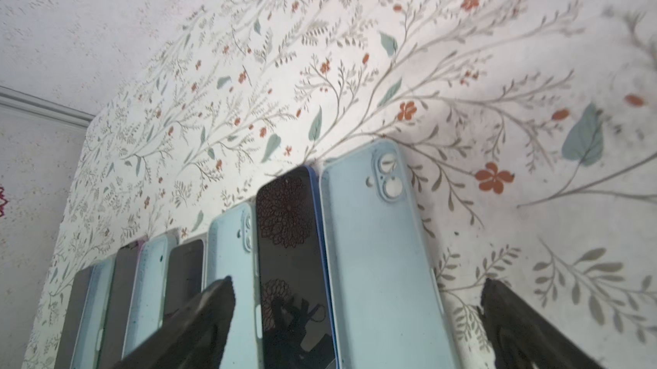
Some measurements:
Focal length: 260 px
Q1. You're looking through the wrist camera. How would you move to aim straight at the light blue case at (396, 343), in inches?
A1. Right 1.0 inches, down 3.4 inches

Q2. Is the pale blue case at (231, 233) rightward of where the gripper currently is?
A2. No

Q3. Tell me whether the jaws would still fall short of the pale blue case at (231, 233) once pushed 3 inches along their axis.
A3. Yes

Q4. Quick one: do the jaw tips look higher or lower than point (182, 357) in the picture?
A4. Higher

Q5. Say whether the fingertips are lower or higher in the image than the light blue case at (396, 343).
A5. Higher

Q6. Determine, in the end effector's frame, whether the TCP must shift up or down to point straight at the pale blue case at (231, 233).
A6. Down

